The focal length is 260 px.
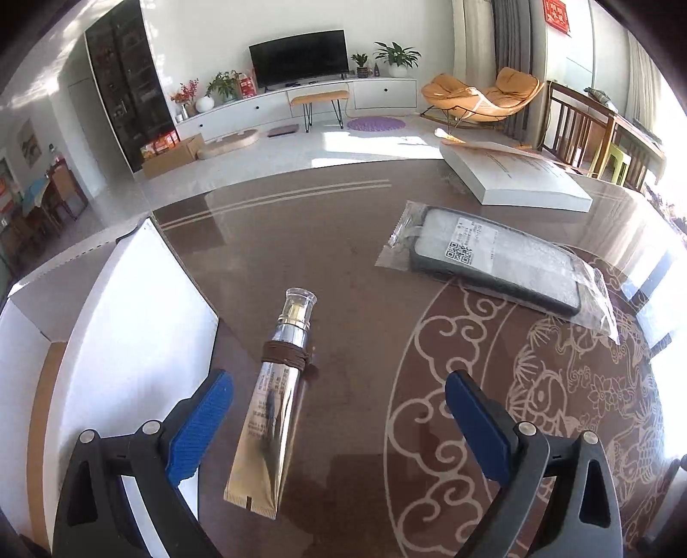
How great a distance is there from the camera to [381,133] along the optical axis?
1737mm

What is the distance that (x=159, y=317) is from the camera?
114 millimetres

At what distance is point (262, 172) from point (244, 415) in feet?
5.754

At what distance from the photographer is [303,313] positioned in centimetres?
15.9

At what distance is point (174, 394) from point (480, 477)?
0.174m

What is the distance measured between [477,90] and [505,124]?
3.143 ft

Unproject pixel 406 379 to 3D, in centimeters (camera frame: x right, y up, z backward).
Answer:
(4.2, -4.9, -15.0)

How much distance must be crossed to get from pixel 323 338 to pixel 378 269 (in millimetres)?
72

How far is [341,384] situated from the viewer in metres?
0.153

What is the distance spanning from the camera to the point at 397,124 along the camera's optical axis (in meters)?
1.850

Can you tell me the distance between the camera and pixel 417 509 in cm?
10.2

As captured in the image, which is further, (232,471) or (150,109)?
(150,109)

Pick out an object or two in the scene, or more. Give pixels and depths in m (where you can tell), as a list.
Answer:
- gold cosmetic tube (275, 404): 0.134 m
- clear bag (498, 262)
- white box wall (129, 309): 0.092 m
- flat white box (520, 180): 0.238 m

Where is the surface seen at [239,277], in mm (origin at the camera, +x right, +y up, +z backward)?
(-85, 18, -220)

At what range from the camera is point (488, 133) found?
5.608ft

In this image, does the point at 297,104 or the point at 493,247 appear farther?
the point at 297,104

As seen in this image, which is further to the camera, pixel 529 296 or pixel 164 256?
pixel 529 296

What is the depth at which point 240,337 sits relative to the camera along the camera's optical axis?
18.2 cm
